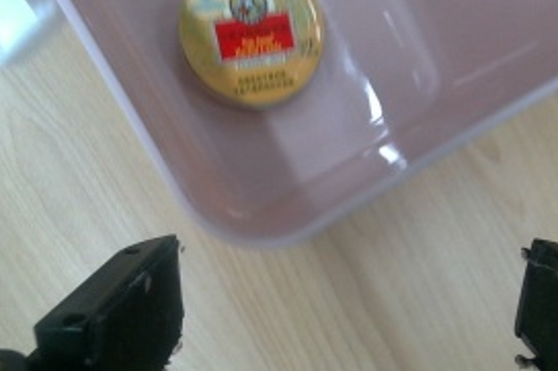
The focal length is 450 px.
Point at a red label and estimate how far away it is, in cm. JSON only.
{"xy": [261, 39], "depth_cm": 22.3}
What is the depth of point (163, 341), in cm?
9.0
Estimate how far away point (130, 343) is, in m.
0.075
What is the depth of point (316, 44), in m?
0.228
